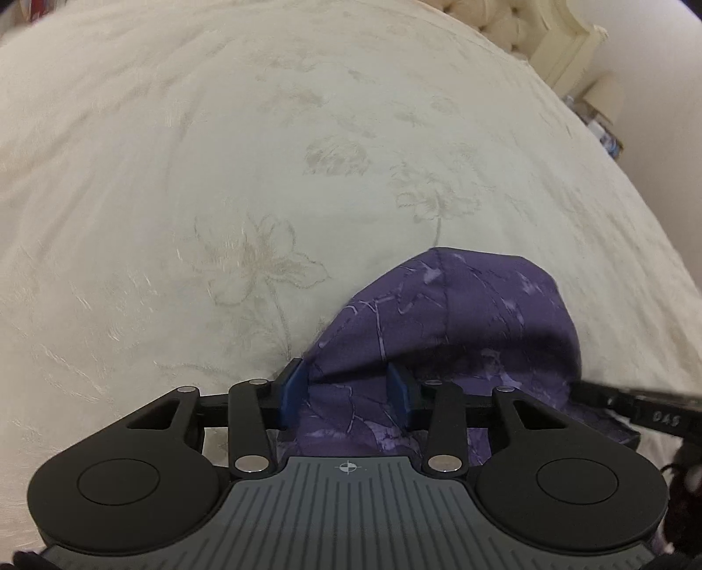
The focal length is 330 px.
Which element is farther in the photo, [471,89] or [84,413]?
[471,89]

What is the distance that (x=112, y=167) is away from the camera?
15.7 centimetres

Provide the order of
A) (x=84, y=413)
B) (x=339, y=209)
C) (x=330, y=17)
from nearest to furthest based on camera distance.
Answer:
(x=84, y=413), (x=339, y=209), (x=330, y=17)

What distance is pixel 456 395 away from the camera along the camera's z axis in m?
0.091

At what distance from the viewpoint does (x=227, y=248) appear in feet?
0.531

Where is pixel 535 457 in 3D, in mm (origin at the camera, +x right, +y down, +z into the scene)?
(43, 37, 61)

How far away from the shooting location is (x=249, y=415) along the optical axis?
0.264 feet

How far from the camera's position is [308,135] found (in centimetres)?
22.6

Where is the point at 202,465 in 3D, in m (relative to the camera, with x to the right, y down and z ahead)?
(-0.033, 0.037, 0.062)

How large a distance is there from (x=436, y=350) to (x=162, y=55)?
1.147 feet

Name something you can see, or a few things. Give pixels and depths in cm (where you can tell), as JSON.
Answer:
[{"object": "cream embroidered bedspread", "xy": [220, 176], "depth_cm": 18.3}, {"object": "tufted headboard", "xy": [505, 22]}, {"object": "garment", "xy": [456, 315]}]

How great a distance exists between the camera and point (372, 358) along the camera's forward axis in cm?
12.9

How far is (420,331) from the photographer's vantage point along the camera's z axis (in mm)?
135

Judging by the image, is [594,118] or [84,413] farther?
[594,118]

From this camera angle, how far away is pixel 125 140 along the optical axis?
0.168 metres

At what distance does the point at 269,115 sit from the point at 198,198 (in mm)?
103

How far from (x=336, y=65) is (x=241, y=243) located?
28.2 cm

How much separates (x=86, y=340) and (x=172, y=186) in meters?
0.103
